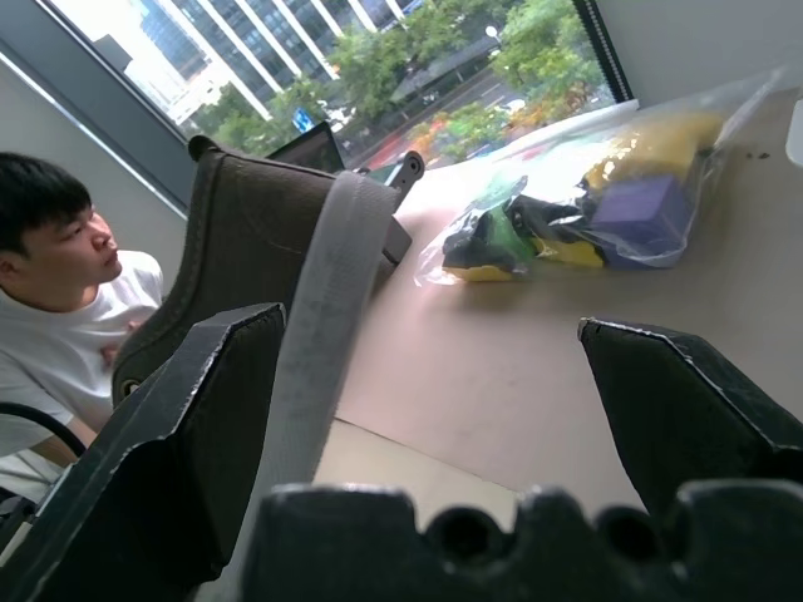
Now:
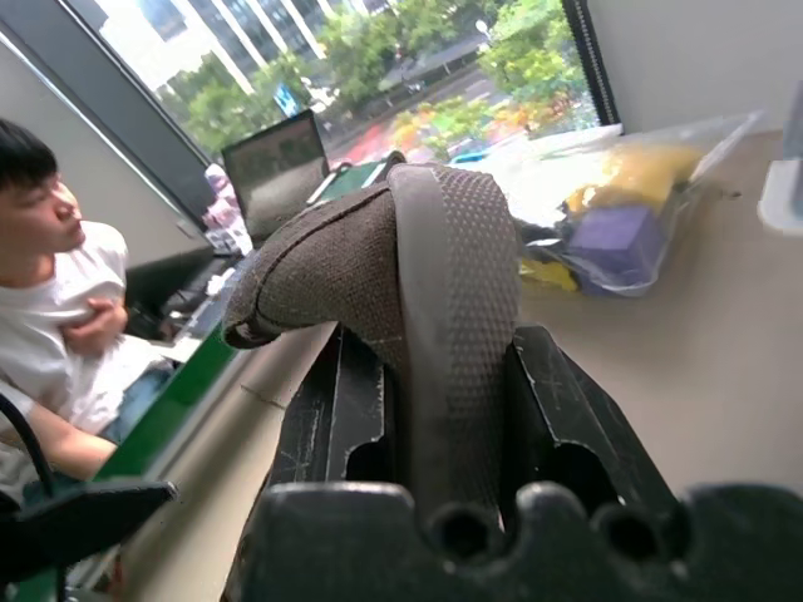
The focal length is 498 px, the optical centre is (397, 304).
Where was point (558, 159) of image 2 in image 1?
[575, 140]
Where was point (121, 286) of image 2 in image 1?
[156, 308]
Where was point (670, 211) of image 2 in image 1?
[696, 177]
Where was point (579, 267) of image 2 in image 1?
[603, 242]
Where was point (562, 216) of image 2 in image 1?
[582, 192]
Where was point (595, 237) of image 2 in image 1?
[618, 210]
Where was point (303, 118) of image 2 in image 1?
[319, 132]
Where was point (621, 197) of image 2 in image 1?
[642, 167]
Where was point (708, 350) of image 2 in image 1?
[747, 314]
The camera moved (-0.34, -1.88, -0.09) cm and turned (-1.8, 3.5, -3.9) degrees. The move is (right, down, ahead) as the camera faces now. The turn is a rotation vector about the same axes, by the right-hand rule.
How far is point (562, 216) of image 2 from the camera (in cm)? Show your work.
Same point in image 1: (582, 192)
Lens distortion: small
Without the rotation = (582, 192) rotated by (1.8, -3.5, 3.9) degrees = (557, 190)
Shift in y = 190 - 216 = -26 px
Pixels from centre = 190 - 304 = -114 px
Depth = (focal length * move down - pixels from centre * move ahead) / shift = (498 * (-1.88) - (-114) * (-0.09)) / (-26) = (-936.24 - 10.26) / (-26) = -946.5 / (-26) = 36.4 cm
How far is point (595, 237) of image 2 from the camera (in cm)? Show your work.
Same point in image 1: (618, 210)
Lens distortion: small
Without the rotation = (618, 210) rotated by (1.8, -3.5, 3.9) degrees = (590, 210)
Shift in y = 210 - 237 = -27 px
Pixels from centre = 210 - 304 = -94 px
Depth = (focal length * move down - pixels from centre * move ahead) / shift = (498 * (-1.88) - (-94) * (-0.09)) / (-27) = (-936.24 - 8.46) / (-27) = -944.7 / (-27) = 35.0 cm
